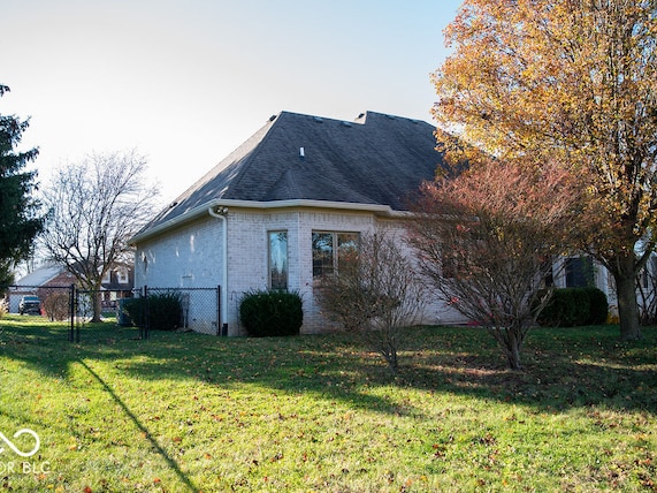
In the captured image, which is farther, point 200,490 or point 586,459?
point 586,459

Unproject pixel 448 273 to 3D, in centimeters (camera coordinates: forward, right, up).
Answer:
(721, 172, -39)

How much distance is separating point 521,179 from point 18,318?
23669 millimetres

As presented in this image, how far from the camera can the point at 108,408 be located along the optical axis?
17.2 feet

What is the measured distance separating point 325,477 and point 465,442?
4.78 feet

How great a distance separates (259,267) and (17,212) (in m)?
9.99

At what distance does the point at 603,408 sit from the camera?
552cm

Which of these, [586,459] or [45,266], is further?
[45,266]

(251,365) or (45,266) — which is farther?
(45,266)

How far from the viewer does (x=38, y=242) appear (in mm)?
20422

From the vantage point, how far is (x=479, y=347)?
932 centimetres

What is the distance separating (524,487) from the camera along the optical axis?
3591mm

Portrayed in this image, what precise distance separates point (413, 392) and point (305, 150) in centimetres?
1055

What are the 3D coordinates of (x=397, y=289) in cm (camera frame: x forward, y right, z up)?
(724, 100, -63)

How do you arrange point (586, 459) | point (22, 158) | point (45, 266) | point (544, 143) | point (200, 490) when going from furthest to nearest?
point (45, 266) > point (22, 158) > point (544, 143) > point (586, 459) > point (200, 490)

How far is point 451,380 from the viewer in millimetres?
6645

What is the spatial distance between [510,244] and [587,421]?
93.5 inches

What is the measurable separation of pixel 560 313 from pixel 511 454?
11.2m

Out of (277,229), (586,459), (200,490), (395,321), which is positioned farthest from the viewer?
(277,229)

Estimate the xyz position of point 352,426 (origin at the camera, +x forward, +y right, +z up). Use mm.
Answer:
(4760, 229, -1722)

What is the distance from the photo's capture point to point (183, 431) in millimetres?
4557

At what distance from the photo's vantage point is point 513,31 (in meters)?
10.5

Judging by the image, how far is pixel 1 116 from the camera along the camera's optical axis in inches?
675
